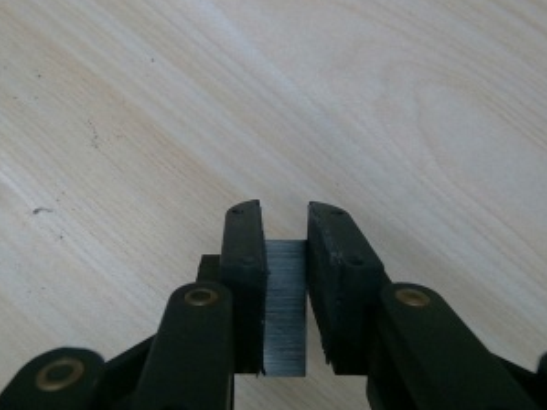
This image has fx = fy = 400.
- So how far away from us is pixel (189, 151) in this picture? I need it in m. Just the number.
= 0.139
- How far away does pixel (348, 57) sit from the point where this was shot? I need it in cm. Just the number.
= 14.3
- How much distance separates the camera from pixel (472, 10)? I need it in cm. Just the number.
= 14.6
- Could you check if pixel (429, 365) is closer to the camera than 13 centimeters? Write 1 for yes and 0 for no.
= 1
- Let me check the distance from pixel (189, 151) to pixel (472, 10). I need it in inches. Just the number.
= 4.4
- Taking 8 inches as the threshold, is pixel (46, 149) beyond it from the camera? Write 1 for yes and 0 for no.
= 0
